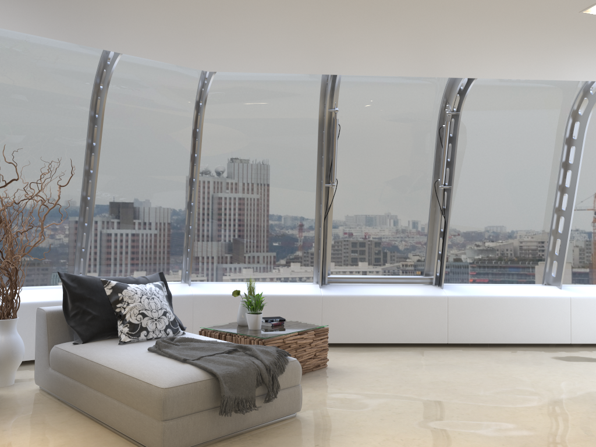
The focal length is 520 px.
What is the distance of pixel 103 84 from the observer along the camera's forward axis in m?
5.28

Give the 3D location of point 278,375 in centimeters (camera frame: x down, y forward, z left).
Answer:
(105, 356, 13)

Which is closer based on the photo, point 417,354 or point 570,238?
point 417,354

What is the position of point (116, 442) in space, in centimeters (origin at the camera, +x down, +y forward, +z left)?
(137, 323, 114)

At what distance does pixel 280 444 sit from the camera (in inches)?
127

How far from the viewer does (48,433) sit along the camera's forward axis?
11.1 feet

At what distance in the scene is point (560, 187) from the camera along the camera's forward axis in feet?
21.5

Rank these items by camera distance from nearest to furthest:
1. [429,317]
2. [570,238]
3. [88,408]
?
[88,408], [429,317], [570,238]

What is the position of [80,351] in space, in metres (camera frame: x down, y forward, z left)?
(0.96, 3.89, 1.64)

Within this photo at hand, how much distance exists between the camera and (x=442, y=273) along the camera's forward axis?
6468mm

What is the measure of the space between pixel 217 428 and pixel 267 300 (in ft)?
9.85

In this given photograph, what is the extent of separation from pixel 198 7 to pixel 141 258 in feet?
11.5

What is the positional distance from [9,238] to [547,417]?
15.0ft

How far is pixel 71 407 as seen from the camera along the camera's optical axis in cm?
389

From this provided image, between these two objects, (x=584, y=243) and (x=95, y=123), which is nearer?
(x=95, y=123)

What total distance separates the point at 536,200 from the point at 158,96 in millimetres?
4819

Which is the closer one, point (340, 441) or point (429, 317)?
point (340, 441)

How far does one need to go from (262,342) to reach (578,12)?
353 cm

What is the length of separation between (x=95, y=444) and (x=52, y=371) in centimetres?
119

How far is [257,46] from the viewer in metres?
4.33

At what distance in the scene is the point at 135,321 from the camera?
4127mm

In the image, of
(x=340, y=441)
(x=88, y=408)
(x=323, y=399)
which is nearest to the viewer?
(x=340, y=441)

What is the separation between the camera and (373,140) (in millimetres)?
6326
